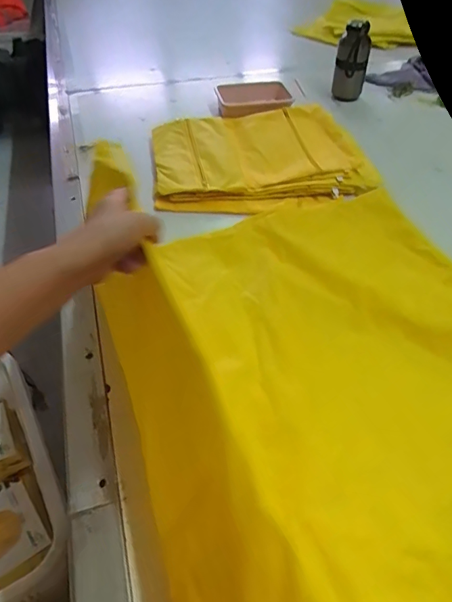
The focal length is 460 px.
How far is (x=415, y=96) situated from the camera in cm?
118.4

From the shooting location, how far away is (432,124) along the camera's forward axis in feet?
3.47

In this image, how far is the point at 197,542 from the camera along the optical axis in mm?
335

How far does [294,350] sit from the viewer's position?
23.02 inches

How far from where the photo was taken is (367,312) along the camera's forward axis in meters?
0.62

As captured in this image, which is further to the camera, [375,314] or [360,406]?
[375,314]

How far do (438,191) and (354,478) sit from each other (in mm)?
613

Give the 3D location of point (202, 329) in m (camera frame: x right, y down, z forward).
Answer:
(-0.032, 0.038, 0.623)

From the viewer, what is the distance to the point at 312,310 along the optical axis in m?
0.62

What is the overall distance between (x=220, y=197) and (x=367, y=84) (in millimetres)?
698

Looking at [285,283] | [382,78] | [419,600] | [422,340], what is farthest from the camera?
[382,78]

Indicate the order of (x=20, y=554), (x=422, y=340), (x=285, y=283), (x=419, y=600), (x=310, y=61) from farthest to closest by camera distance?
(x=310, y=61) > (x=20, y=554) > (x=285, y=283) > (x=422, y=340) > (x=419, y=600)

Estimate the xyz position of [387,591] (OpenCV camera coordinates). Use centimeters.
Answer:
(14.2, 25.7, 40.3)

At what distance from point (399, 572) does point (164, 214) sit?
0.63 meters

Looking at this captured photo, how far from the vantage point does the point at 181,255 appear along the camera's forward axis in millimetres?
714

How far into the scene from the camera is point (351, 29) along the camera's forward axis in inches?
42.64

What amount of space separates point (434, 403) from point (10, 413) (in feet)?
3.52

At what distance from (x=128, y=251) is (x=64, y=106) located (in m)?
0.90

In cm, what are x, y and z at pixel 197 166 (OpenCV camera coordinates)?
(-5.4, -26.1, 88.4)

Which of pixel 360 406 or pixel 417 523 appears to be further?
pixel 360 406

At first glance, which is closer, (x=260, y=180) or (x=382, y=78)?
(x=260, y=180)

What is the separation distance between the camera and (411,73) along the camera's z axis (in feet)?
4.20

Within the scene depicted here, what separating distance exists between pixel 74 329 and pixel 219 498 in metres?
0.36
